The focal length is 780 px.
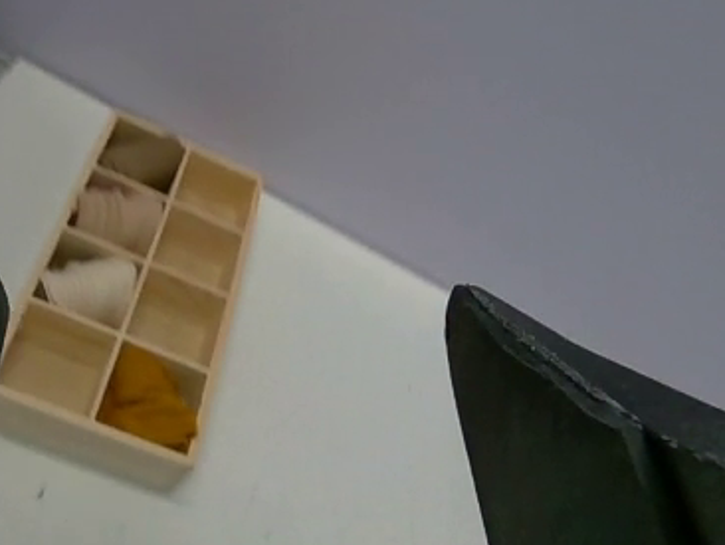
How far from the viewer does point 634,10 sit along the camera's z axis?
604 mm

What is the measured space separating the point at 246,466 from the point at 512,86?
385mm

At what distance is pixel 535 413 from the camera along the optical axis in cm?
11.2

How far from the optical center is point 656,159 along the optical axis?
0.703 metres

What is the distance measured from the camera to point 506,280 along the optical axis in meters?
0.846

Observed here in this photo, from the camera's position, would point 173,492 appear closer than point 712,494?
No

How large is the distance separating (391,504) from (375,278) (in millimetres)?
241

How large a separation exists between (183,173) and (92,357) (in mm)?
216

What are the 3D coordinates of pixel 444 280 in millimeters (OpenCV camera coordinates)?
(86, 7, 862)

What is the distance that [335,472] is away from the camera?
674mm

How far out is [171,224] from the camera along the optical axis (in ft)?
2.211

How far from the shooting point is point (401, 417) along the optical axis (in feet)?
2.445

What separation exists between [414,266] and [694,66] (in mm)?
338

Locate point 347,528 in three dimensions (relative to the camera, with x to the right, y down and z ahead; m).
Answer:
(-0.014, 0.206, 0.650)

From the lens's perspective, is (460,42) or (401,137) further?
(401,137)

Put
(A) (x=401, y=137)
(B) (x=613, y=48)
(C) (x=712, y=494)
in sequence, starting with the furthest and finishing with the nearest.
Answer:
1. (A) (x=401, y=137)
2. (B) (x=613, y=48)
3. (C) (x=712, y=494)

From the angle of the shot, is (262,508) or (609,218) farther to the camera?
(609,218)

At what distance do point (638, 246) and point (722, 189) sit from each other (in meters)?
0.095

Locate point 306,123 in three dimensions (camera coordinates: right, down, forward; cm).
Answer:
(-5.4, -14.2, 73.4)

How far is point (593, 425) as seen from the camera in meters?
0.093

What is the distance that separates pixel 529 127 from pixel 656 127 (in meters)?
0.101

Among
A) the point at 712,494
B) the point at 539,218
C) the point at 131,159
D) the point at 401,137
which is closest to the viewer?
the point at 712,494

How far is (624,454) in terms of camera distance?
0.086 m
